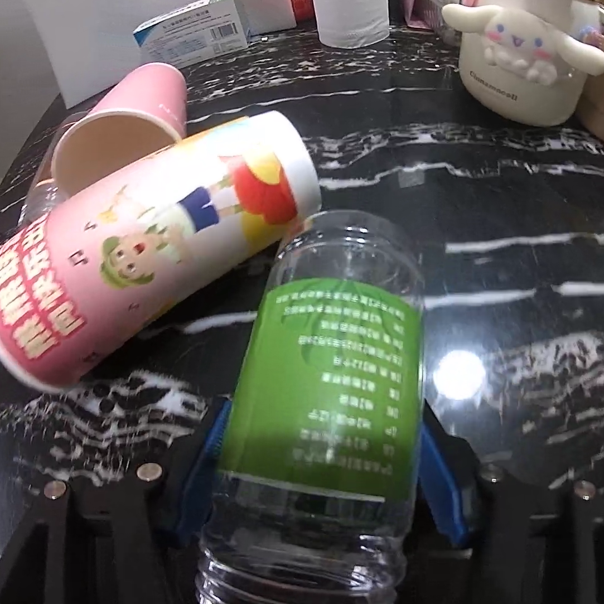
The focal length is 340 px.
For moving the green label at (x=325, y=412) to the smaller pink cup at (x=142, y=115), state the direction in the image: up or down.
A) down B) up
B

As seen in the frame, should the large pink printed cup at (x=154, y=231) be carried up or down to reach the smaller pink cup at (x=142, y=115)?
A) down B) up
B

Direction check: does moving the green label at (x=325, y=412) to the smaller pink cup at (x=142, y=115) mean going left or right in the image?
A) left B) right
A

